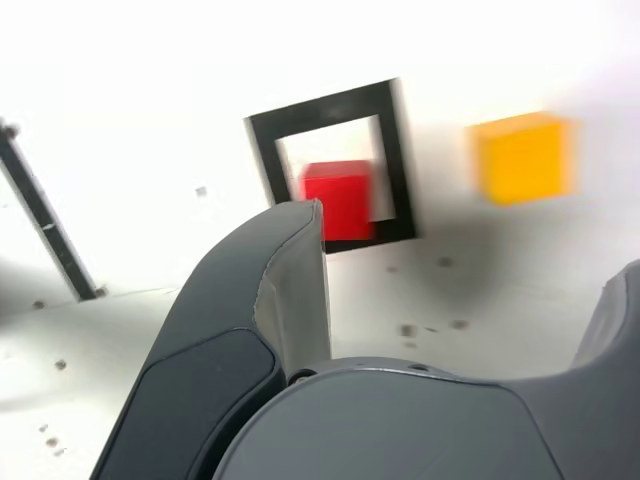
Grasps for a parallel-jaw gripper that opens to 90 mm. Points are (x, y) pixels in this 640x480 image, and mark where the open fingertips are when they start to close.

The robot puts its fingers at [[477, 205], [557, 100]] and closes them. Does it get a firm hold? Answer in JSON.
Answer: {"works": true}

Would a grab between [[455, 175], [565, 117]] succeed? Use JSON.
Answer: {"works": true}

